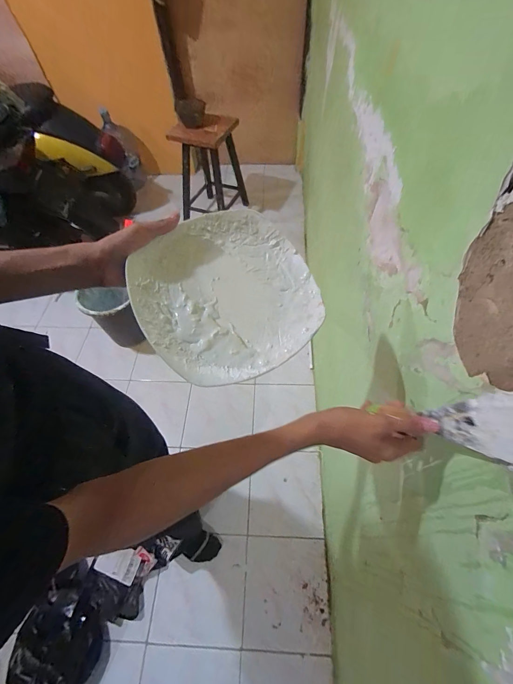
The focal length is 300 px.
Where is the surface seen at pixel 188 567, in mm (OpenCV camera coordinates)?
(-235, 781, 1054)

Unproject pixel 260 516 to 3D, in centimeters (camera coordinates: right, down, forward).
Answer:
(1.5, 65.4, 113.8)

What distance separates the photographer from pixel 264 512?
45.18 inches

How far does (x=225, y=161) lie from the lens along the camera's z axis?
222.6 centimetres

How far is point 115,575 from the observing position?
1024 millimetres

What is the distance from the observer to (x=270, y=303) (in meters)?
0.421

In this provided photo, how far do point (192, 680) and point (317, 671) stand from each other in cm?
37.9

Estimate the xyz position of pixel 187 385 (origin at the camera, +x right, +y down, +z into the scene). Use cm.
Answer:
(-32.6, 20.3, 143.3)

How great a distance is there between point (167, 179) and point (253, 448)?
2.722 meters

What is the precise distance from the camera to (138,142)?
7.453 ft

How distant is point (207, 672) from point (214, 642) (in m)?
0.079

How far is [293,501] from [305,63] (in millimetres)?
2539

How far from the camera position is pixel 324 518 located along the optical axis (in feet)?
3.613

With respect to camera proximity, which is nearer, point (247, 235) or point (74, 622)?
point (247, 235)

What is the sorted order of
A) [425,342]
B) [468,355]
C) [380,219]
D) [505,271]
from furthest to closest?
[380,219] → [425,342] → [468,355] → [505,271]

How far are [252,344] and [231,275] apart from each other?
0.107 m

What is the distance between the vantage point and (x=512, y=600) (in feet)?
0.883

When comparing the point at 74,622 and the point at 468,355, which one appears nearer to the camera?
the point at 468,355

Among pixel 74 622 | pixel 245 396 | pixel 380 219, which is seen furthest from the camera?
pixel 245 396

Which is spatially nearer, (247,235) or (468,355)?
(468,355)

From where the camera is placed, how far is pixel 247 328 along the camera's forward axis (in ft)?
1.331

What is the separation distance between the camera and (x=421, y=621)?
16.64 inches

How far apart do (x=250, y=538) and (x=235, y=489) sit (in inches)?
6.74
